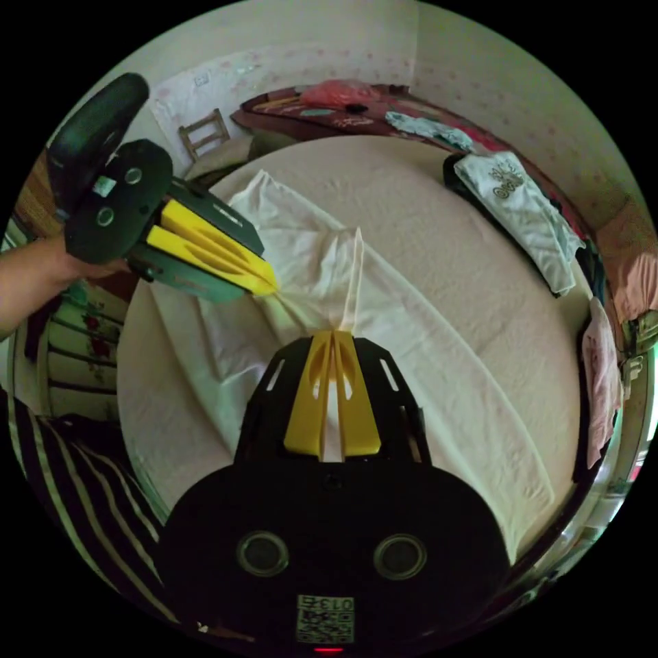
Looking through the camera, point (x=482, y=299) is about 20 cm away.
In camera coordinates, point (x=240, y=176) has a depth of 29 cm.
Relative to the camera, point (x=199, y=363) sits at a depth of 19 cm.
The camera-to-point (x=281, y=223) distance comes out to 24 cm.
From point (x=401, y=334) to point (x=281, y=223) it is 21 cm.
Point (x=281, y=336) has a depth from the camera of 19 cm.
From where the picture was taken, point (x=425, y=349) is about 19 cm away.
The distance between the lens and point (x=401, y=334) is 19 cm.
